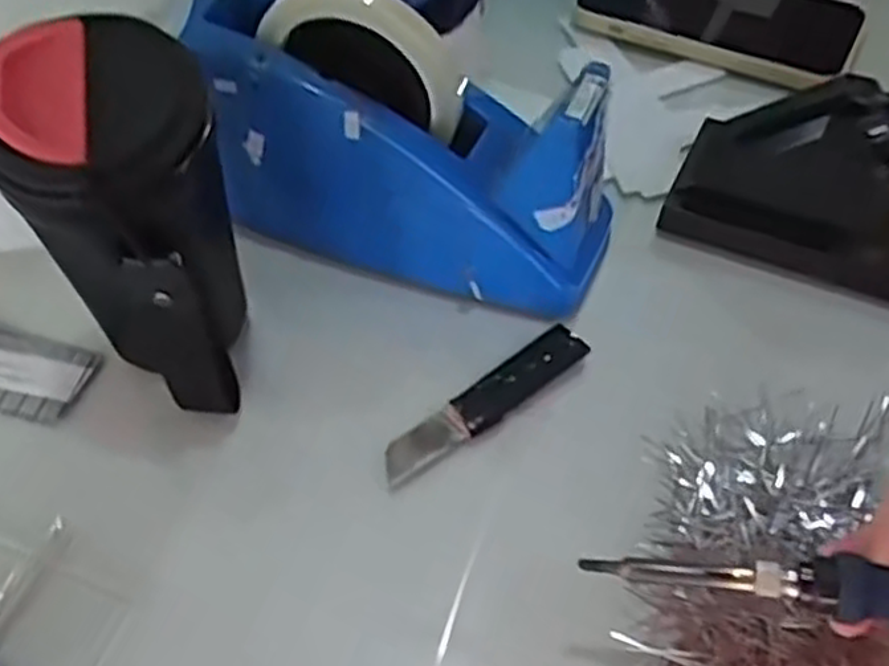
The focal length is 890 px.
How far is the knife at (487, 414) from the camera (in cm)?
39.7
